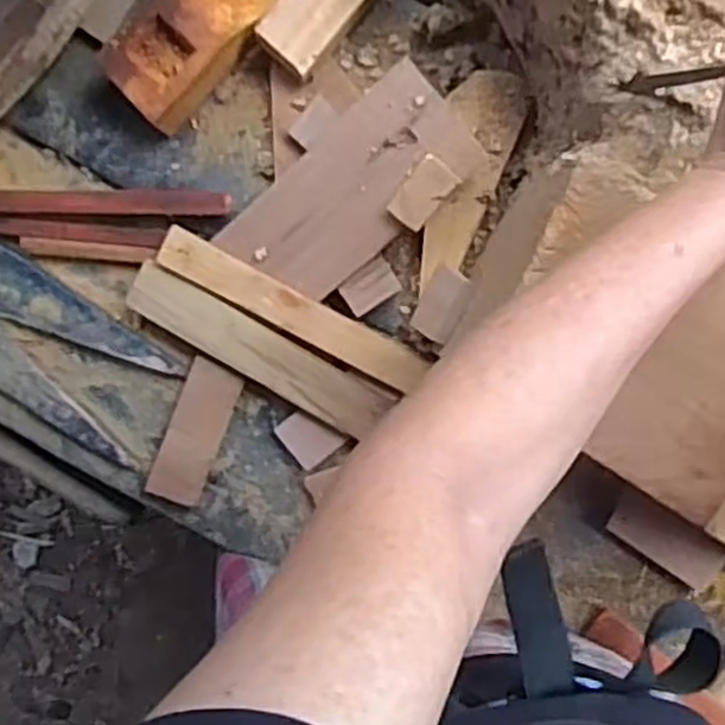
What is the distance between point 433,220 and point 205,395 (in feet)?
0.720

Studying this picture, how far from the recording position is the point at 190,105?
64.2 centimetres

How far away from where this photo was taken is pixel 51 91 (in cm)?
64.1

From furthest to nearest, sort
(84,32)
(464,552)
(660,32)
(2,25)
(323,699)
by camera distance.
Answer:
(84,32) → (2,25) → (660,32) → (464,552) → (323,699)

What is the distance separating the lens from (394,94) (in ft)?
1.910

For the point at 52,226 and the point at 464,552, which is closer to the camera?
the point at 464,552

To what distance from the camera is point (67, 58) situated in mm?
634

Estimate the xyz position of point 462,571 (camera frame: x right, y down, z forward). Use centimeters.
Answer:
(3.3, 7.1, 28.4)

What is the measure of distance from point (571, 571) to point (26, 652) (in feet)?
3.341

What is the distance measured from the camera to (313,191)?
0.618 metres

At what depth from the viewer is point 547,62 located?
0.570m

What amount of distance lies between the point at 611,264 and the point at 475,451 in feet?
0.351

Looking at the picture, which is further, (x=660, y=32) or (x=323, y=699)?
(x=660, y=32)

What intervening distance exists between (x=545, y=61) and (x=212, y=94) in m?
0.246

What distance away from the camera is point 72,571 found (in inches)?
51.03

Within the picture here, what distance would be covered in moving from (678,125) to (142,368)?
41.3cm

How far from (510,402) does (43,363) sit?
0.453 meters

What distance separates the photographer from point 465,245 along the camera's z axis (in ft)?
2.084

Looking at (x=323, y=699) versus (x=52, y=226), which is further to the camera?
(x=52, y=226)

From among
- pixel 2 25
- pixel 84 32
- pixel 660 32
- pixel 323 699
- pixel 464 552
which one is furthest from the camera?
pixel 84 32

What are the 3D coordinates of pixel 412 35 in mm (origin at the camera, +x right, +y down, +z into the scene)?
(36, -241, 634)

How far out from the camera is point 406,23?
0.639 metres

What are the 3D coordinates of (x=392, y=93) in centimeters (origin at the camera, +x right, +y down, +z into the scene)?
(1.9, -18.2, 58.3)
